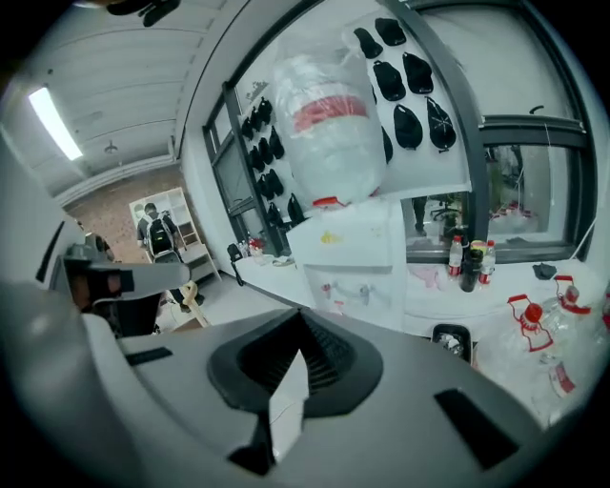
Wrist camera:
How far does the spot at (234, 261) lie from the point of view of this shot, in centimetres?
195.1 cm.
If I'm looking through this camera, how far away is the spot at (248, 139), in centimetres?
124.4 cm.
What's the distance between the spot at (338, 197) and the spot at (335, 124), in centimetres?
17.4 cm.
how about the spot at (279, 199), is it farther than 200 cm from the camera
No.
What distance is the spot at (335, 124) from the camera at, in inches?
10.4 in.
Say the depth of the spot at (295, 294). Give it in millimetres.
1169 mm.
